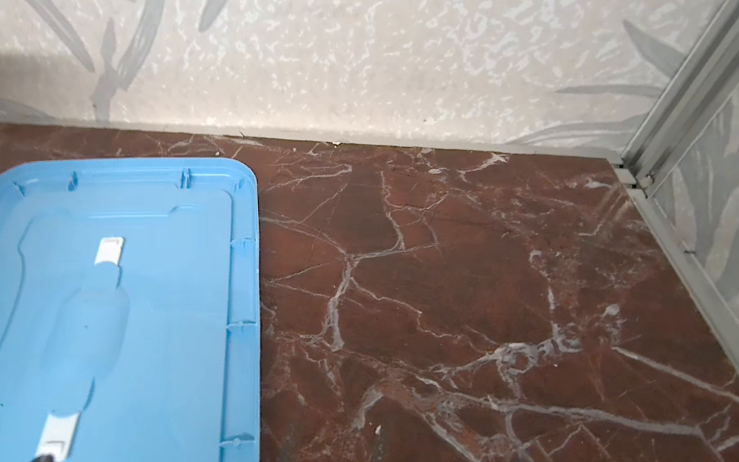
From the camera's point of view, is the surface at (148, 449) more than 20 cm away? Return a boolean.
True

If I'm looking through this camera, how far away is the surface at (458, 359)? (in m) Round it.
0.33 m

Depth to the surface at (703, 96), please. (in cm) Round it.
48 cm

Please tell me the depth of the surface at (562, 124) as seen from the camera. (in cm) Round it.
53 cm

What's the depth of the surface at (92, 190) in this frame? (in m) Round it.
0.36 m

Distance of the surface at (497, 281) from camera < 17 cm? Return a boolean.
False

